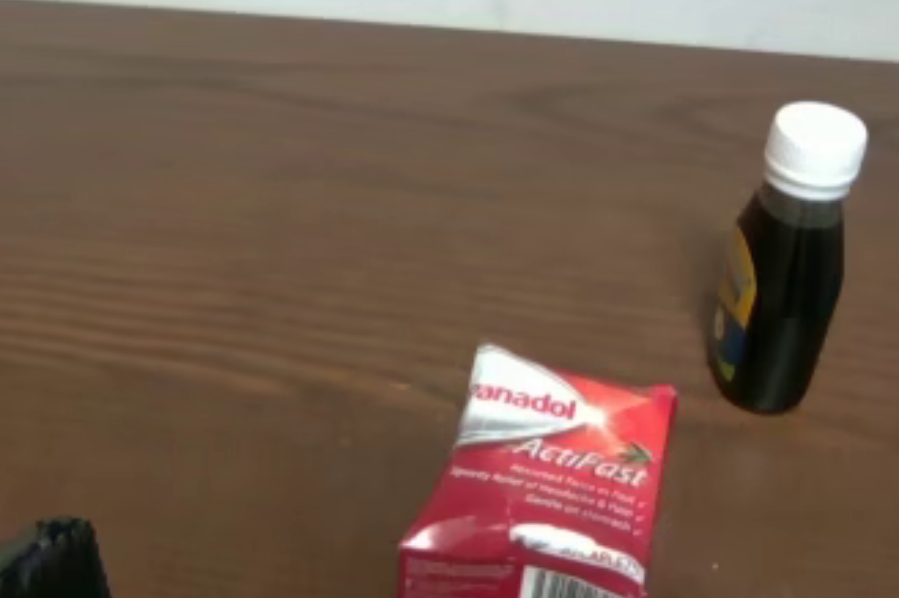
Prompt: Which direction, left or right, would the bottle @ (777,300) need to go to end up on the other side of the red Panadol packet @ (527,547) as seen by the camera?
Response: left

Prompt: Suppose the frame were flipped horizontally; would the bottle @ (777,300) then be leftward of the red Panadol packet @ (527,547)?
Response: yes

